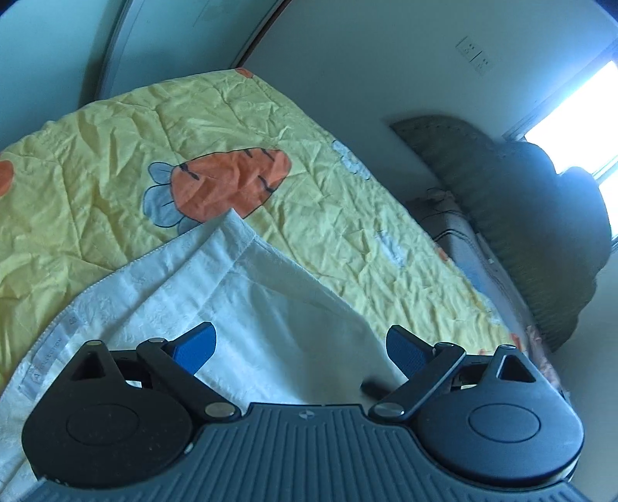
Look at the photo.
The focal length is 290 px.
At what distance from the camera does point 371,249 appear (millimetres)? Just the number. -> 421
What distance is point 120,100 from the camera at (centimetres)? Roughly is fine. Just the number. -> 24
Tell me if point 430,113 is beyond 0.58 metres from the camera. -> yes
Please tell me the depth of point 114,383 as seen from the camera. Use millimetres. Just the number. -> 62
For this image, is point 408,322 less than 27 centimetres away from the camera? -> no
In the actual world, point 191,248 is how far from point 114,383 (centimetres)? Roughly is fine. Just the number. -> 17
